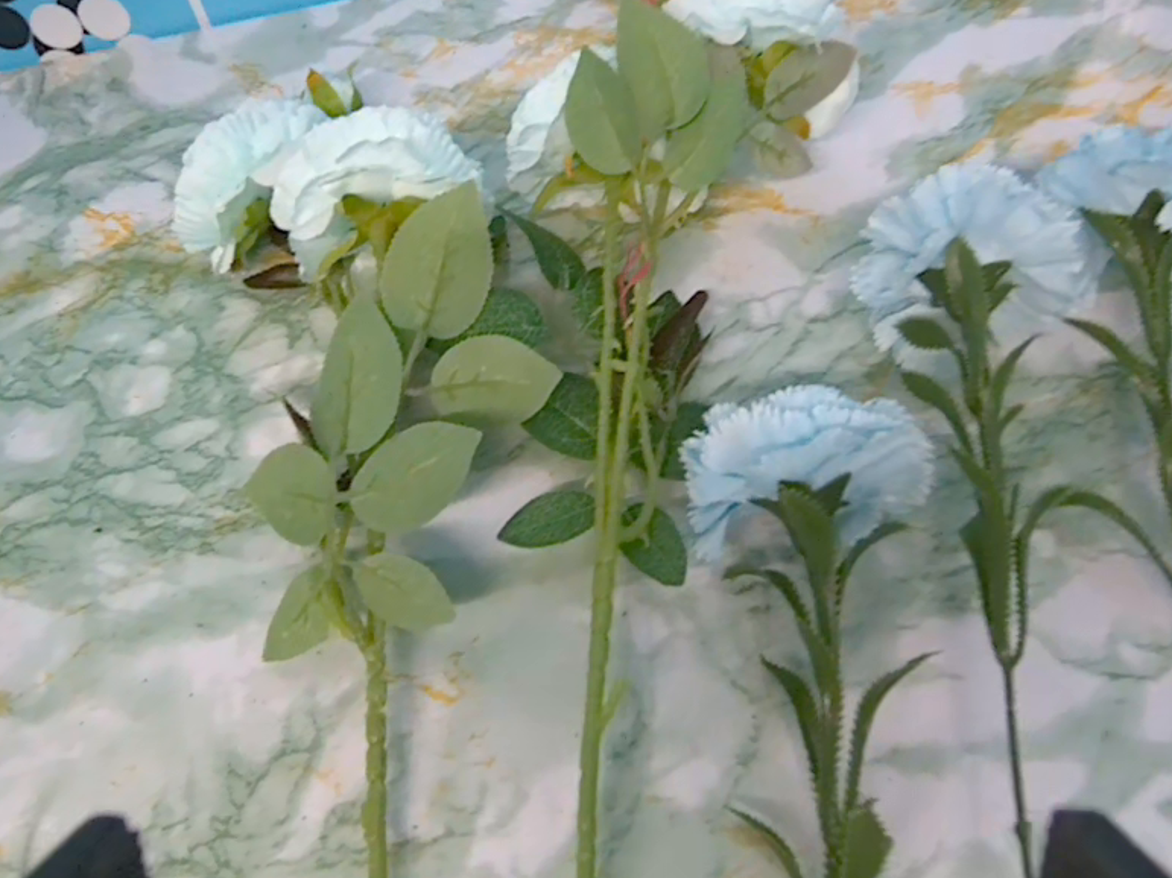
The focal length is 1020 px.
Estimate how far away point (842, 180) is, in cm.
41.1
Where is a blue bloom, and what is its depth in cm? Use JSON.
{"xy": [806, 435], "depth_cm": 27.8}
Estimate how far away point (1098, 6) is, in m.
0.458
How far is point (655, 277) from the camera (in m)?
0.394
